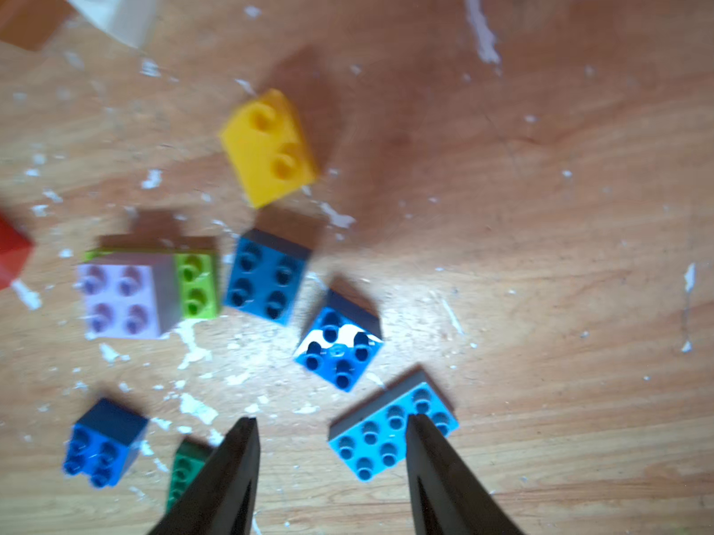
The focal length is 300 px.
Estimate the camera's range to the lime plate at (195, 284). Approximately 0.140 metres
The light blue plate at (380, 440) vs the lilac brick at (122, 294), which is nearer the lens? The lilac brick
how far away is the light blue plate at (380, 440) from the lilac brick at (122, 294) Approximately 0.142 metres
How far away from the viewer does the point at (263, 302) sit? Approximately 0.133 metres
How far away from the viewer does the yellow brick at (268, 148) sit? Approximately 0.105 metres
Depth to the point at (25, 230), please. Approximately 0.142 metres
Report the point-to-point distance between the lime plate at (195, 284) and the point at (576, 516). Approximately 0.249 metres
